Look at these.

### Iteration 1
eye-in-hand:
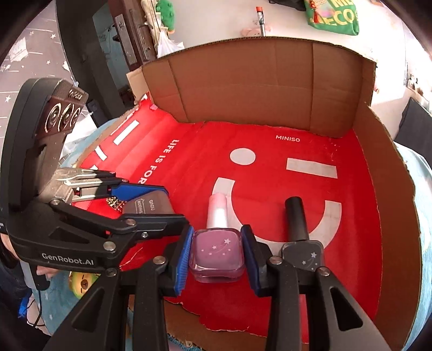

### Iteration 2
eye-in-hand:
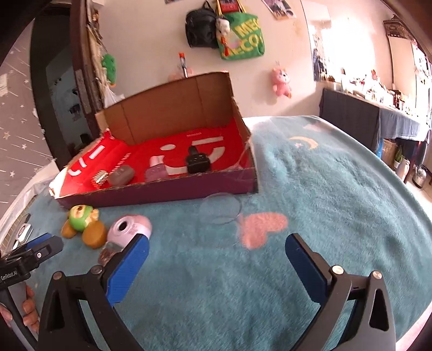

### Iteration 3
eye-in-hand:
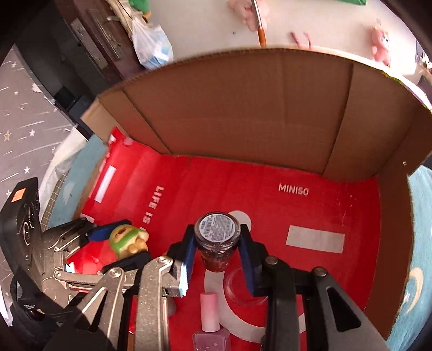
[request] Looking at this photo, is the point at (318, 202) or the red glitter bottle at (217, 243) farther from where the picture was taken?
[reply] The point at (318, 202)
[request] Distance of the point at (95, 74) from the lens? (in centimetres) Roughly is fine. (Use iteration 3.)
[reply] 125 cm
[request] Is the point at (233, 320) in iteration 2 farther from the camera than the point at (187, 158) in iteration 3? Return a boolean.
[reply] False
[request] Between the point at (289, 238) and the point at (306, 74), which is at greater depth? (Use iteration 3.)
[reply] The point at (289, 238)
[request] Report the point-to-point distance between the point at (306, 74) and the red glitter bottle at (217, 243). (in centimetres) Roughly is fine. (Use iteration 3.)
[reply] 12 cm
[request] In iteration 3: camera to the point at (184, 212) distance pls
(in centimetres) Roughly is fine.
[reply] 19 cm
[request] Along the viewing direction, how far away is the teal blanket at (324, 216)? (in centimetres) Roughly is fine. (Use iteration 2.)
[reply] 14 cm
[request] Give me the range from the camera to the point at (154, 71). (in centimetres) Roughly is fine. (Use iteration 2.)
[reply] 99 cm
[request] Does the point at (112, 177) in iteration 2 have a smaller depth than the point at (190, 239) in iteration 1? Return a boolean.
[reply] False
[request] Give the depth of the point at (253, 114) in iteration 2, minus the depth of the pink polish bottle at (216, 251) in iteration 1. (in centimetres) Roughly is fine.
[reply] 111 cm
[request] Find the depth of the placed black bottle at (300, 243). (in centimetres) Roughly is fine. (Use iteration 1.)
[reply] 10 cm
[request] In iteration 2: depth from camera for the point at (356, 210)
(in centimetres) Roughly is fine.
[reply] 13 cm
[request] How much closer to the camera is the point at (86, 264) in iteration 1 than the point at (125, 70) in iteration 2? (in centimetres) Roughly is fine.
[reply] 89 cm
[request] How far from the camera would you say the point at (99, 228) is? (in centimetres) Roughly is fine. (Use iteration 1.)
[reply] 8 cm
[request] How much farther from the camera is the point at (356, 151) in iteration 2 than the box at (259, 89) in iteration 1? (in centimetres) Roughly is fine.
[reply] 3 cm
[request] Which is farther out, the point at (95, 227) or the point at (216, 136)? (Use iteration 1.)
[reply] The point at (216, 136)
